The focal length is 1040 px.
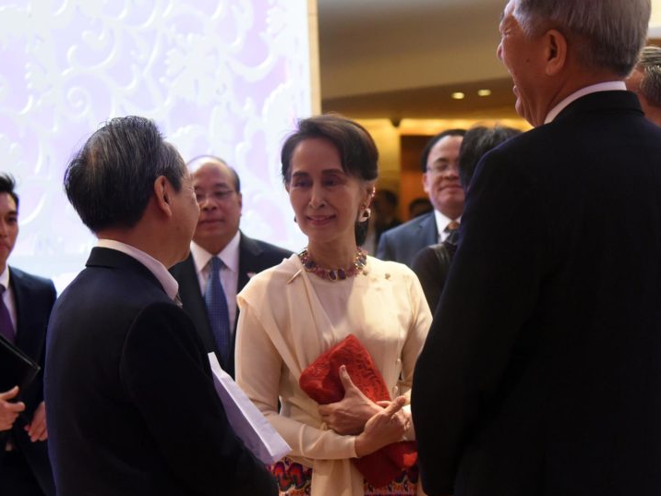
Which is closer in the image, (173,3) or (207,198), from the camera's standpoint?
(207,198)

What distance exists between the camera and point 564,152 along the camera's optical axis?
1.55 m

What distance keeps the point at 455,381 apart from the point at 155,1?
4796 mm

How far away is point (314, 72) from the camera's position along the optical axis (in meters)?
6.25

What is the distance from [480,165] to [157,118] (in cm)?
450

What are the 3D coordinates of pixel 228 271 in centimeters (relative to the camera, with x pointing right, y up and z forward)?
(-37, -8, 382)

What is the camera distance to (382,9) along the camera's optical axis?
921 centimetres

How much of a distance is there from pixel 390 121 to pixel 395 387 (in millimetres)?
13372

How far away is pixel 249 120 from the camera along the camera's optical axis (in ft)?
19.8

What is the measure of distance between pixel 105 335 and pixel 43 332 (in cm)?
245

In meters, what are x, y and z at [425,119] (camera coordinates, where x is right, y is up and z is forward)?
(1.43, 1.94, 15.67)

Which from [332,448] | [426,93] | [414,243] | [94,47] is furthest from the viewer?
[426,93]

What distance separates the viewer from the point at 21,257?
5396 millimetres

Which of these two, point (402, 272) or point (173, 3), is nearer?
point (402, 272)

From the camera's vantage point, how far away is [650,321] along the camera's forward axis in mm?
1558

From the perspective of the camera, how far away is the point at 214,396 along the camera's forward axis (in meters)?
1.84

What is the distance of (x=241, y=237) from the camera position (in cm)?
390

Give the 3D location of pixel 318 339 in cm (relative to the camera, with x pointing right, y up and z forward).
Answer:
(-3, -21, 242)

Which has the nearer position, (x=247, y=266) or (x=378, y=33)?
(x=247, y=266)

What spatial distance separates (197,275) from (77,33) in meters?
2.41

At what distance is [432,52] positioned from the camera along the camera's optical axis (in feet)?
37.1

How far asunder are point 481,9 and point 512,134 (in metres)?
6.25

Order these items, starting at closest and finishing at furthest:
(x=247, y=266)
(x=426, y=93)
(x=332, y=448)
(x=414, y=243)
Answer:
(x=332, y=448) → (x=247, y=266) → (x=414, y=243) → (x=426, y=93)
